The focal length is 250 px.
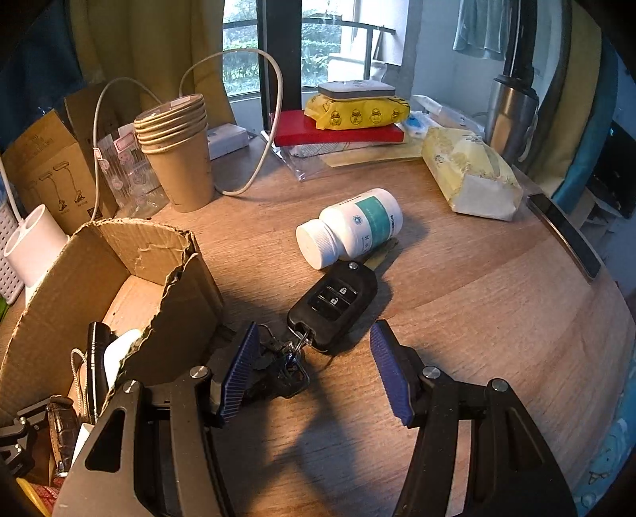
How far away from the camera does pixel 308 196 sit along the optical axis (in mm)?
247

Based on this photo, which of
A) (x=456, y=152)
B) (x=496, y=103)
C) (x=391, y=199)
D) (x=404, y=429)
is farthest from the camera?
(x=496, y=103)

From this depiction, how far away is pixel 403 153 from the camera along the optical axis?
0.984 ft

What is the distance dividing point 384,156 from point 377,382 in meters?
0.27

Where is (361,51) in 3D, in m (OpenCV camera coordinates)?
(0.411, -1.795, 1.511)

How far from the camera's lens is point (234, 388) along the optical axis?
7.4cm

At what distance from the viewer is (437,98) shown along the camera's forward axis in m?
1.71

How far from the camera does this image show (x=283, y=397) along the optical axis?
0.13 metres

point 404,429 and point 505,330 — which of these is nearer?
point 404,429

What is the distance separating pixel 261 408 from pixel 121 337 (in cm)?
10.0

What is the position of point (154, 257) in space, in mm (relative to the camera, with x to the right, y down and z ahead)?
(-109, -2, 141)

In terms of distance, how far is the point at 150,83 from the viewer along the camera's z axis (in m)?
0.22

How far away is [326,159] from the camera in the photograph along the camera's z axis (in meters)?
0.29

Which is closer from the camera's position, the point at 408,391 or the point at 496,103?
the point at 408,391

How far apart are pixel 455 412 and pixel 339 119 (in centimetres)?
30.6

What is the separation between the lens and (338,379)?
133 mm

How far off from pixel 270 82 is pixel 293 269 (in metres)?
0.39

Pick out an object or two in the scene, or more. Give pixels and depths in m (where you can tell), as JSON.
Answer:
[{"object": "wipes pack", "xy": [470, 175], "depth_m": 0.191}, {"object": "phone", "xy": [565, 234]}, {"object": "white pill bottle", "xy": [349, 230], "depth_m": 0.161}, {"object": "black car key fob", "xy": [334, 302], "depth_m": 0.149}, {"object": "steel flask", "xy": [512, 111]}, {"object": "box", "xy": [187, 302], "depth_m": 0.108}]
